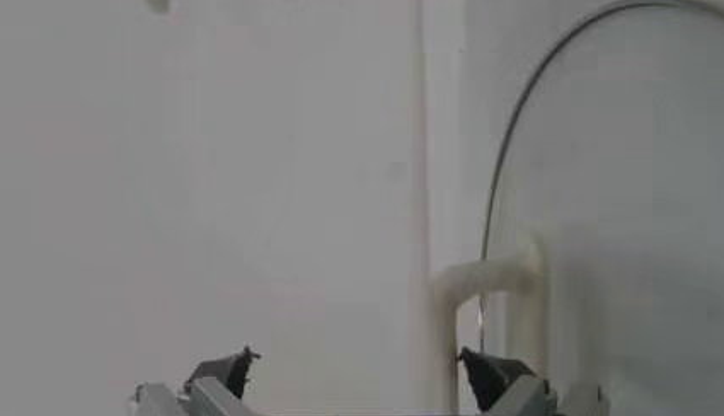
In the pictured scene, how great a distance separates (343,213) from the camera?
58.4cm

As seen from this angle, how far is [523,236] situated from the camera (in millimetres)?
320

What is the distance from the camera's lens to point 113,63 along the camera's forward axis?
1.814 feet

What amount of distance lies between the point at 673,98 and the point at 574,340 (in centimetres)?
12.0

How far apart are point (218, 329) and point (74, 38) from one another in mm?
327

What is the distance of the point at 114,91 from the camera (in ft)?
1.814

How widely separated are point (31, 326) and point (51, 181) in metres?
0.147

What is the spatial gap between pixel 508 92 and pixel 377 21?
0.279 m

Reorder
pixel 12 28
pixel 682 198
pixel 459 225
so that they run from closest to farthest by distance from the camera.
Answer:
pixel 682 198 < pixel 459 225 < pixel 12 28

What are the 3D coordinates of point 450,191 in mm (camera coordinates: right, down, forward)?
(72, -13, 469)

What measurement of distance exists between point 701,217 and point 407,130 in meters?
0.418

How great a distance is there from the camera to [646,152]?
0.211 meters

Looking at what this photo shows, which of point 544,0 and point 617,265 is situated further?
point 544,0

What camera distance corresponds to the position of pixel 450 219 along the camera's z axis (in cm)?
47.1

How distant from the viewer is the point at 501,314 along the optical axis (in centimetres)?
34.0

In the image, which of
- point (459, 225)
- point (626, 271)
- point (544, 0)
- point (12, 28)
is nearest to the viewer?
point (626, 271)

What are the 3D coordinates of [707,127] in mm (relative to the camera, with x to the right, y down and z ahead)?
(107, -25, 180)

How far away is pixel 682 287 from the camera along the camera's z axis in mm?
193

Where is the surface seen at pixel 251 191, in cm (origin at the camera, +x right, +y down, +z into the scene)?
(-11.5, -1.6, 57.2)

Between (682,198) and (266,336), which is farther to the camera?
(266,336)

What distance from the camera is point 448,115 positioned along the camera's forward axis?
465 mm

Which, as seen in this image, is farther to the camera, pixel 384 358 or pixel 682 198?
pixel 384 358

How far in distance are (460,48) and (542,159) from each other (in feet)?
0.528
